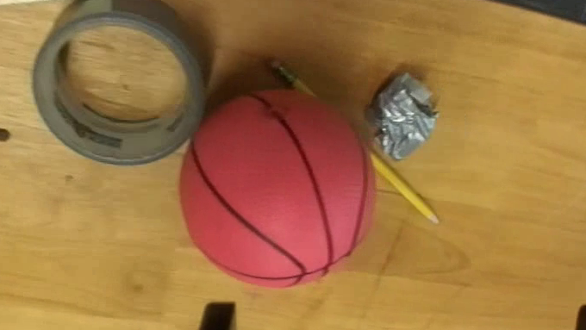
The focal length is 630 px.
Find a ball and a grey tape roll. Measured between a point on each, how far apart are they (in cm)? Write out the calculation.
Ball: at (275, 186), depth: about 32.5 cm
Grey tape roll: at (115, 141), depth: about 38.4 cm
Difference in the image plane: about 10.4 cm
Depth difference = 38.4 - 32.5 = 5.9 cm
Distance = sqrt(difference in the image plane^2 + depth difference^2) = sqrt(10.4^2 + 5.9^2) = 12.0 cm
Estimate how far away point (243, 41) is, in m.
0.391
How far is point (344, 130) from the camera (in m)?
0.349
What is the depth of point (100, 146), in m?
0.374
